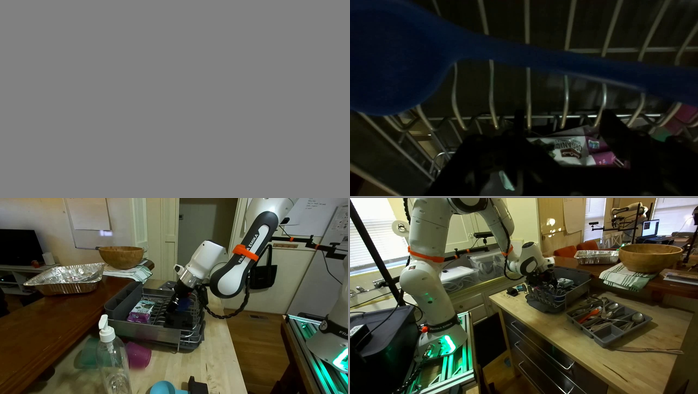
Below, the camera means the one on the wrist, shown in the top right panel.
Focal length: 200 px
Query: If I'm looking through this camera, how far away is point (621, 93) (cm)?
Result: ~21.3 centimeters
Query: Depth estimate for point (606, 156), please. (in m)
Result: ~0.201 meters
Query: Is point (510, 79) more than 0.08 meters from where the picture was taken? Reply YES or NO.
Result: YES
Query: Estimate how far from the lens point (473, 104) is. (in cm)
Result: ~22.0 centimeters
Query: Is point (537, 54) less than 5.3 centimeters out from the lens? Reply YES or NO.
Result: NO
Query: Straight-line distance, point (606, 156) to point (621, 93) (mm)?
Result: ~68 millimeters
